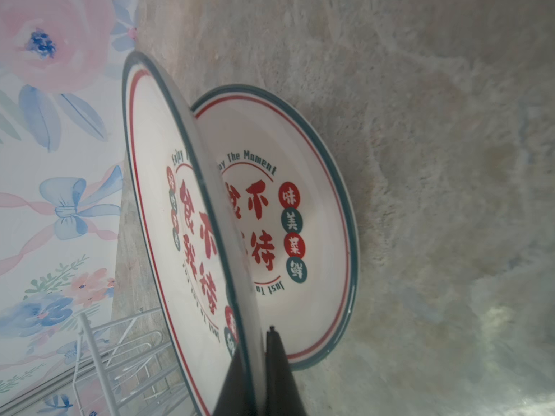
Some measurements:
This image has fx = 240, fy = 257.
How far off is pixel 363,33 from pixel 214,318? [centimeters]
17.0
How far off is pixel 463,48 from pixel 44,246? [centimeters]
60.5
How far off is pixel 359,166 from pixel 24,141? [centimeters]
42.0
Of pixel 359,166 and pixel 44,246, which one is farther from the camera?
pixel 44,246
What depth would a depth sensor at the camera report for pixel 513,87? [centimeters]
9.9
